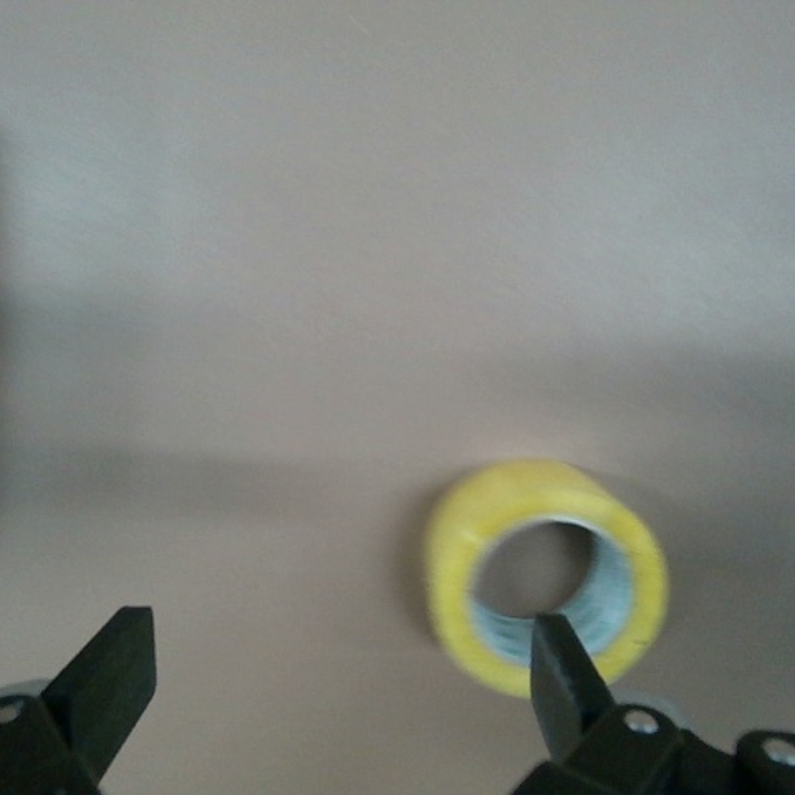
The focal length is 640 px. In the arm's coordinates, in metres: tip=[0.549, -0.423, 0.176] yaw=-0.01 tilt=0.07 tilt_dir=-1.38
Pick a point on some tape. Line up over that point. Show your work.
Tape: at (616, 611)
Going straight down, the gripper lands at: (360, 471)
Gap right in the image ≈ 0.128 m
Gap up in the image ≈ -0.067 m
Image right, in the arm's axes = (cos(yaw), sin(yaw)) = (cos(-0.01), sin(-0.01)) = (1.000, -0.010)
Image up, in the arm's axes = (-sin(yaw), cos(yaw)) = (0.010, 1.000)
Move = gap right · image right + gap up · image up = 0.128 · (1.000, -0.010) + (-0.067) · (0.010, 1.000) = (0.127, -0.068) m
New position = tip + move = (0.549, -0.423) + (0.127, -0.068) = (0.676, -0.491) m
Length of the move = √(0.127² + (-0.068)²) = 0.144 m
Lined up before moving (within 0.02 m)? 0.144 ≥ 0.02, so no
